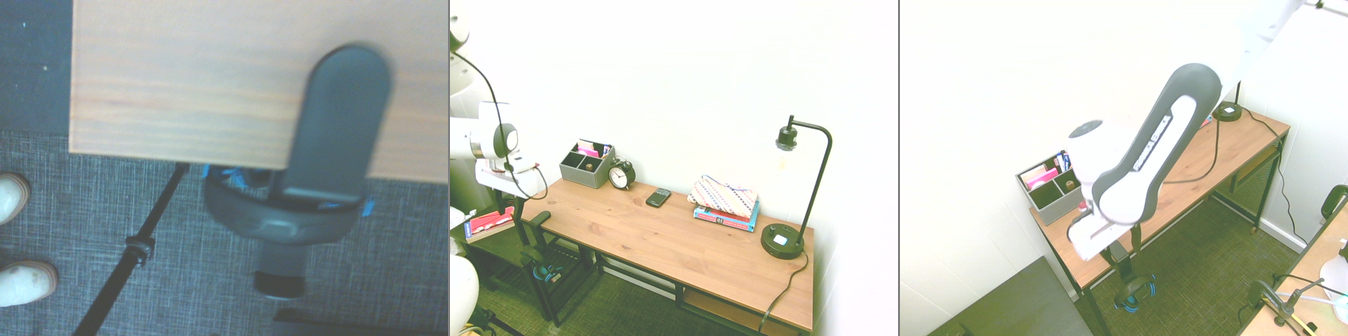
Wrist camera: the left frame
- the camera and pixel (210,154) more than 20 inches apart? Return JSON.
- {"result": false}
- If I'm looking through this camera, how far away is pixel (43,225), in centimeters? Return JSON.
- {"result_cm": 99.4}
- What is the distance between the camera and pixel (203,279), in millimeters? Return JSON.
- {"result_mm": 1007}
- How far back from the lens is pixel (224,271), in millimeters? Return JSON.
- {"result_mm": 1001}
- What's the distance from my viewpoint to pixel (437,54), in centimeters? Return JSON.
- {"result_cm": 19.4}
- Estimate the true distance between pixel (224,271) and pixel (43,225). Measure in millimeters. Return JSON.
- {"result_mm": 437}
